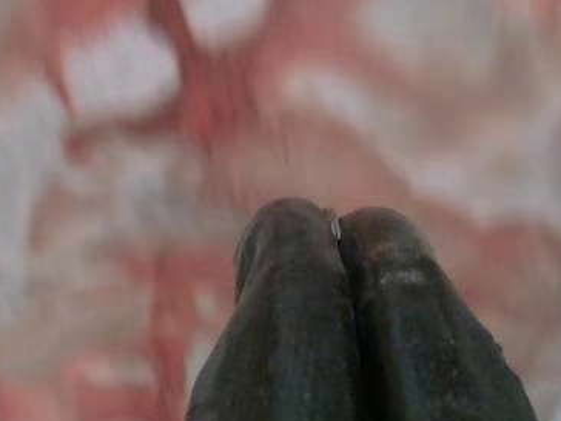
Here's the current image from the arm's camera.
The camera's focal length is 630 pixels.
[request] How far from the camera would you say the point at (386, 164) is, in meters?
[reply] 0.167
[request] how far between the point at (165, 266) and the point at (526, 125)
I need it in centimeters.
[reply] 10.7
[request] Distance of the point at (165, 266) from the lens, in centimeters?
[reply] 17.8
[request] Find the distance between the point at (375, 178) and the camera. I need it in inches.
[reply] 6.7
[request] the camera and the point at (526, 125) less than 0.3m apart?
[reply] yes
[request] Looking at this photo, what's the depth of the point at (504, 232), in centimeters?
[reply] 19.1
